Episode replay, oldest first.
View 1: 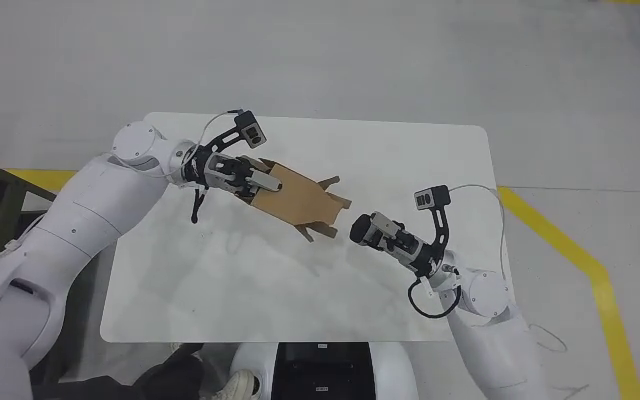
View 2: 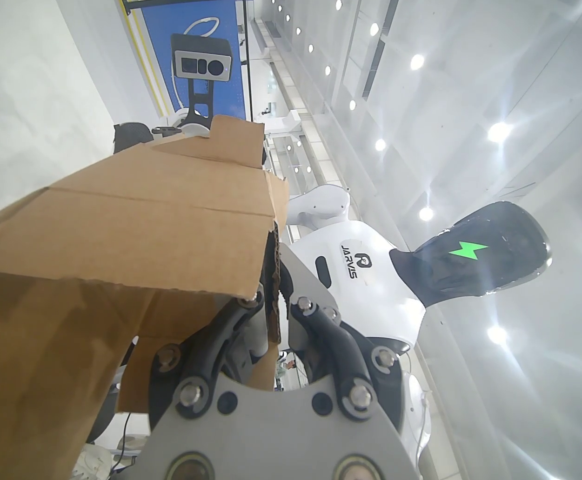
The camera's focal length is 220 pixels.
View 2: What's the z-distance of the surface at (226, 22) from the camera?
215 cm

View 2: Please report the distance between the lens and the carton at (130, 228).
6 cm

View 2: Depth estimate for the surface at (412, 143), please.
444 cm

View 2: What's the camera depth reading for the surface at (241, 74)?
259 cm

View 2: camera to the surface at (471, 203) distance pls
365 cm

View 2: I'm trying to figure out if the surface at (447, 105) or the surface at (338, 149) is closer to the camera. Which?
the surface at (447, 105)

